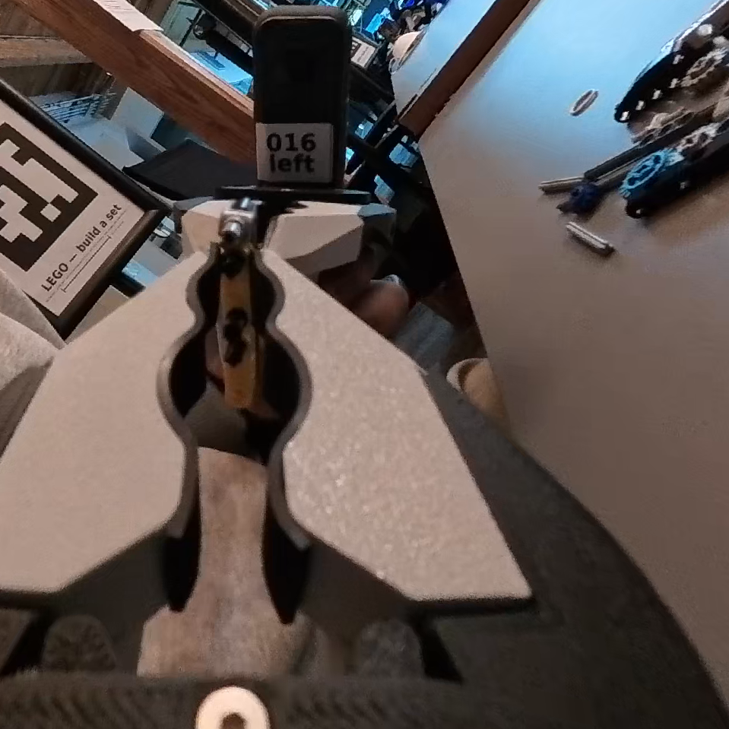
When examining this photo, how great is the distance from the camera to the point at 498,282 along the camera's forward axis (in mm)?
310

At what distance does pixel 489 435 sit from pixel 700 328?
118 mm

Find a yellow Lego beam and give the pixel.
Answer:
(237, 337)

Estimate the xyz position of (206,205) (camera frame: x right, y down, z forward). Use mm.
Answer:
(-62, -62, 226)

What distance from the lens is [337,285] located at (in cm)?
26.2

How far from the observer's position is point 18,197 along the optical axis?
0.68 meters

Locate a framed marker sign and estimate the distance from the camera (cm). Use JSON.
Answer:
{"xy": [14, 191], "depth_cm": 67.9}

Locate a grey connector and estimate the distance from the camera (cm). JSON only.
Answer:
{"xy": [237, 226], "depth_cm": 14.4}

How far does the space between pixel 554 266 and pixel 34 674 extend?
0.26 m

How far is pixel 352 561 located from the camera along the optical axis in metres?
0.07

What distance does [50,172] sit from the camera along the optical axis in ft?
2.34

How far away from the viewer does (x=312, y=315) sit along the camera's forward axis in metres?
0.11

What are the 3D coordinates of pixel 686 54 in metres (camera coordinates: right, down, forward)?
(0.126, -0.128, 0.270)

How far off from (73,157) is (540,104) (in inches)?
23.29

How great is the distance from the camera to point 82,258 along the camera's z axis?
712mm

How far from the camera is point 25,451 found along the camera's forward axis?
0.242 feet
